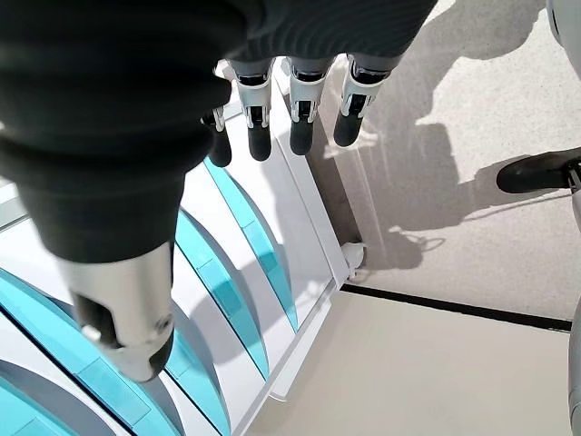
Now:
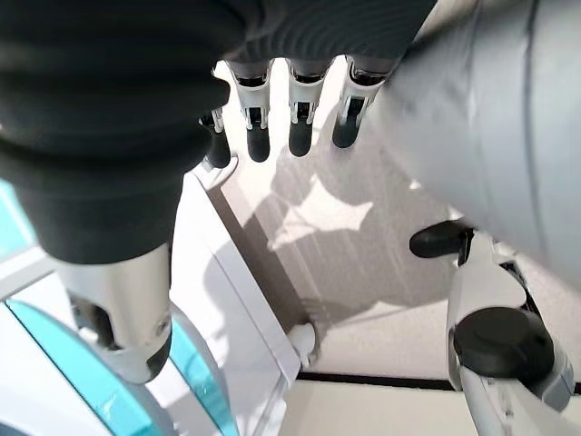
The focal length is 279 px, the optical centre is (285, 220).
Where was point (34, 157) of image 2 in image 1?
on the gripper
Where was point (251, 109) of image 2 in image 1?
on the gripper
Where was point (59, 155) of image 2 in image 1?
on the gripper
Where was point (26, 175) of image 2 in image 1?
on the gripper
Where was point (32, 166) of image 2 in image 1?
on the gripper
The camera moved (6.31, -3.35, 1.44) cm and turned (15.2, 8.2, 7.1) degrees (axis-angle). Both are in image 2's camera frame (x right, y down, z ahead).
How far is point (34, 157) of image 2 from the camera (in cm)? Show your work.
Same point in image 1: it moves with the camera, so can't triangulate
Depth ≈ 4.0 cm
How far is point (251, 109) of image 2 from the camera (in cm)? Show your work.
Same point in image 1: it moves with the camera, so can't triangulate
Depth ≈ 15.5 cm
